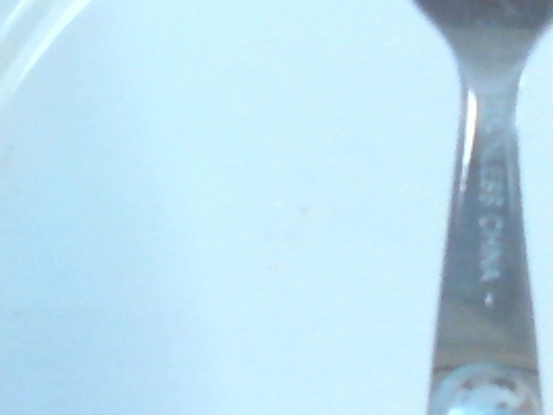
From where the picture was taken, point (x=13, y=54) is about 0.17 metres away.
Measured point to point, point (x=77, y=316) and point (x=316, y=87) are 0.05 metres apart.
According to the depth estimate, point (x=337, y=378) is 0.18 metres from the camera.
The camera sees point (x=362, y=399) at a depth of 0.18 metres.
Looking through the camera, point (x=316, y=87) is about 0.18 metres away.
